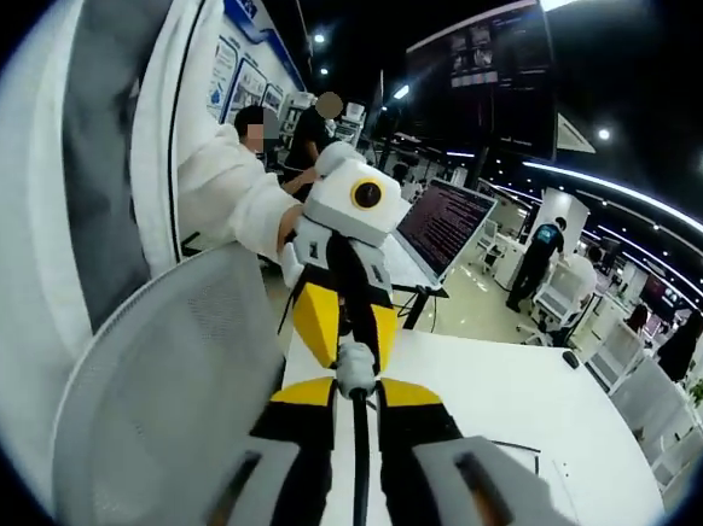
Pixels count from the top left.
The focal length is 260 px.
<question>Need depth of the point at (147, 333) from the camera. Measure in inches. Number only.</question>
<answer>6.8</answer>
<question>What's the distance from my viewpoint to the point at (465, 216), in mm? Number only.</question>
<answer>567</answer>
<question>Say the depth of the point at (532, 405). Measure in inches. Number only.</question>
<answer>18.0</answer>
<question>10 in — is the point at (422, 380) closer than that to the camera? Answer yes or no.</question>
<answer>no</answer>
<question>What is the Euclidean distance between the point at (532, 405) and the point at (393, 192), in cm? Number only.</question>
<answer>65.4</answer>
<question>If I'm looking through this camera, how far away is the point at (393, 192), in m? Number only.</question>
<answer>0.212</answer>
